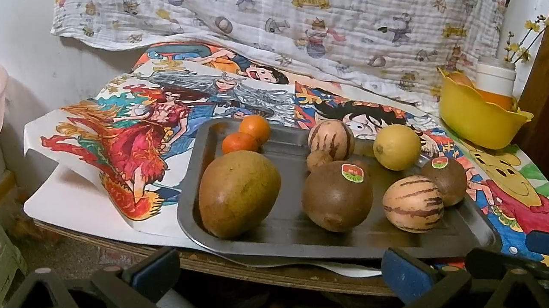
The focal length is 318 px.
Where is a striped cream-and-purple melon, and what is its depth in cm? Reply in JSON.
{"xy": [413, 203], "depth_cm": 24.4}
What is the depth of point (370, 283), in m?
0.226
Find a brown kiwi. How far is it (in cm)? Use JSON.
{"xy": [337, 195], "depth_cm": 22.7}
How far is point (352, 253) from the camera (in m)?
0.212
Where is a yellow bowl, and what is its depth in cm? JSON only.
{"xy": [479, 122], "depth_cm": 48.4}
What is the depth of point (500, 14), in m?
0.509
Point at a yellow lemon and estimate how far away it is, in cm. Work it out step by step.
Position in the image: (397, 146)
Edges: (397, 124), (397, 171)
Span in pixels = 171 - 124 = 47 px
Physical span ≈ 5.5 cm
Depth = focal length * physical span / span in pixels = 318 * 5.5 / 47 = 37.2 cm
